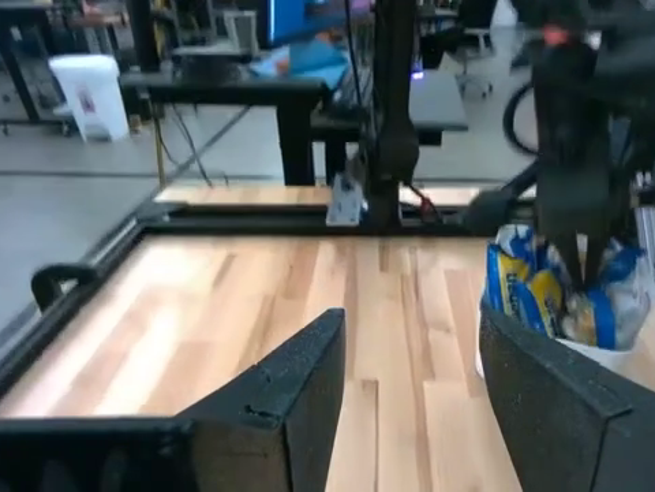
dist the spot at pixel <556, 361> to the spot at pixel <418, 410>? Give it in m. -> 0.36m
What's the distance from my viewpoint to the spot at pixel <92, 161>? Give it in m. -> 3.45m
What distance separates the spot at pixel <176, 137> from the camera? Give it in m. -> 3.70m
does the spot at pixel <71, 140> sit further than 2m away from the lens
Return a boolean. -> true
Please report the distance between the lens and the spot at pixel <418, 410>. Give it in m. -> 0.40m
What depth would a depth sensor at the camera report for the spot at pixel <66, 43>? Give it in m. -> 3.99m
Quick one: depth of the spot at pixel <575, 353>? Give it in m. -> 0.08m
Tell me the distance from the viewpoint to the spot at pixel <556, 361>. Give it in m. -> 0.07m
